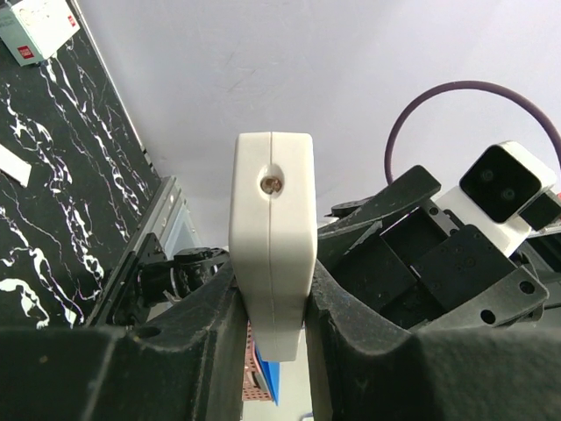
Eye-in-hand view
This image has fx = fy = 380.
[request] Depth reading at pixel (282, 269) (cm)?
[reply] 8.9
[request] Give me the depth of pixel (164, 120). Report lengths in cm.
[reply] 73.0
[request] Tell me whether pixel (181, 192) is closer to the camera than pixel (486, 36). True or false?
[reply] False.
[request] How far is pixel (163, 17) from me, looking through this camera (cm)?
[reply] 63.0
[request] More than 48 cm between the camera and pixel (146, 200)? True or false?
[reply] True.
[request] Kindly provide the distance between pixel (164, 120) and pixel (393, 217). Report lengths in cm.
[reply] 59.4
